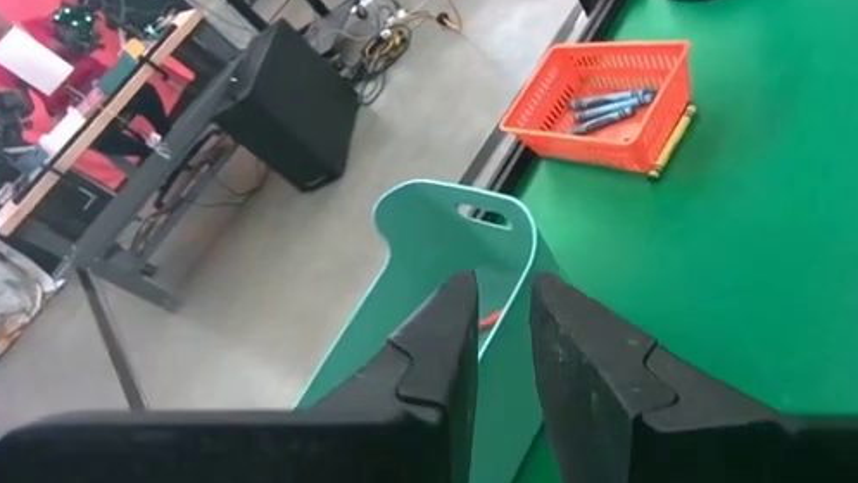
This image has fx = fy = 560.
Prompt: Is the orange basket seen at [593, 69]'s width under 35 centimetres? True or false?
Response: True

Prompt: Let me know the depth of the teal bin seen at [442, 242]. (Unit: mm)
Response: 493 millimetres

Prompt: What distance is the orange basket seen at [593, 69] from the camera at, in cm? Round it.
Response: 55 centimetres

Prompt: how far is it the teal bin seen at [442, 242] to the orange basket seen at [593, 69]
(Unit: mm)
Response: 230 millimetres

